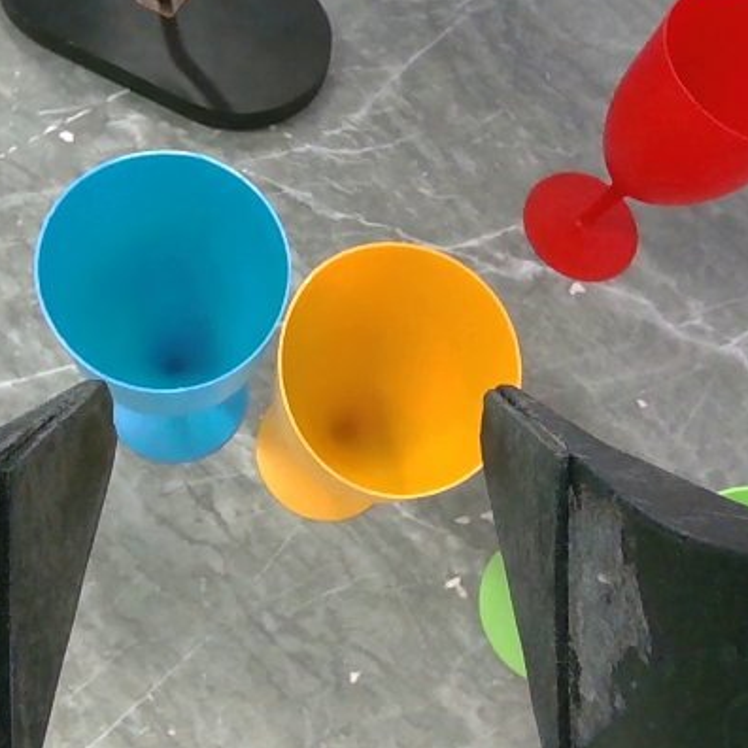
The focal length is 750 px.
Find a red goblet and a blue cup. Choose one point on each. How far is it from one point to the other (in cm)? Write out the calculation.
Red goblet: at (737, 82), depth ≈ 35.2 cm
Blue cup: at (163, 255), depth ≈ 30.2 cm
Difference in the image plane ≈ 27.7 cm
Depth difference = 35.2 − 30.2 = 5.0 cm
Distance = √(difference in the image plane² + depth difference²) = √(27.7² + 5.0²) = 28.1 cm
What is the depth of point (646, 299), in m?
0.452
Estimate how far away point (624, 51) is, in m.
0.518
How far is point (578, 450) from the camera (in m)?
0.106
